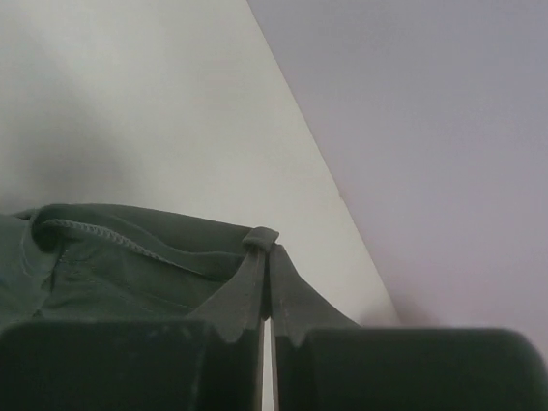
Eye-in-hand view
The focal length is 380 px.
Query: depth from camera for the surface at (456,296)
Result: 47.8 cm
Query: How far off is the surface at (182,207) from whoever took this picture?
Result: 39.1 cm
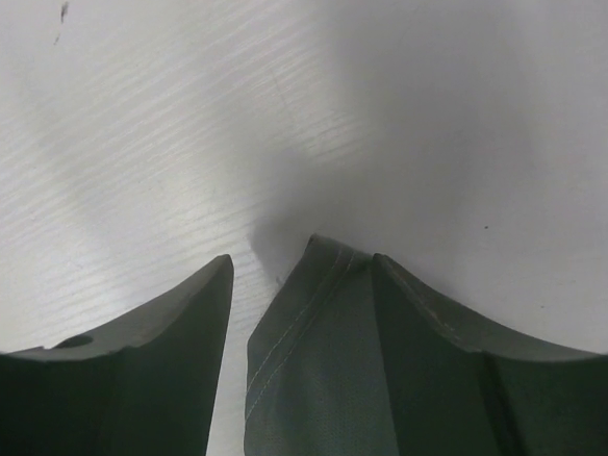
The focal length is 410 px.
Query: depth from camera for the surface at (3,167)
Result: 17.3 cm
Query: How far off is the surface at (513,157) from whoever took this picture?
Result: 14.3 cm
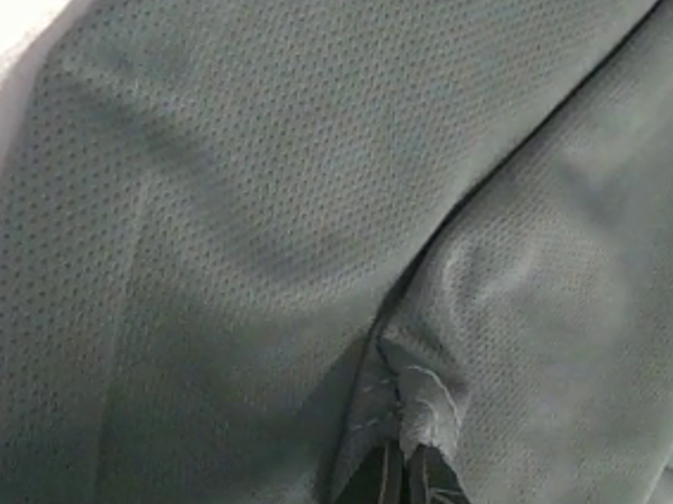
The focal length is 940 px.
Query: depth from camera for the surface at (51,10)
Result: 11.1 cm
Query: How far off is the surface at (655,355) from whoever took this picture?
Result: 19.5 cm
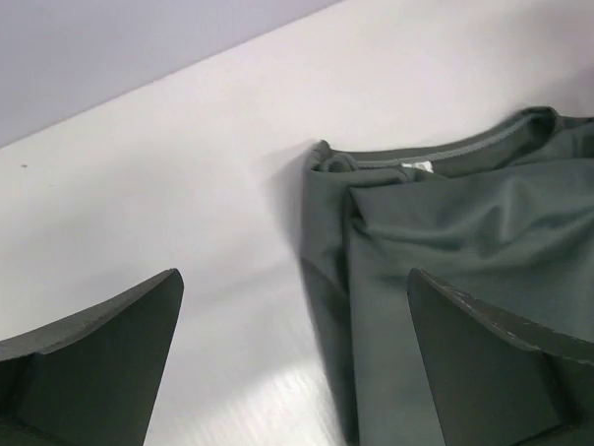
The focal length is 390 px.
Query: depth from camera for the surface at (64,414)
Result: 7.4 cm
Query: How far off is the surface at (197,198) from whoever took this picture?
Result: 22.4 cm
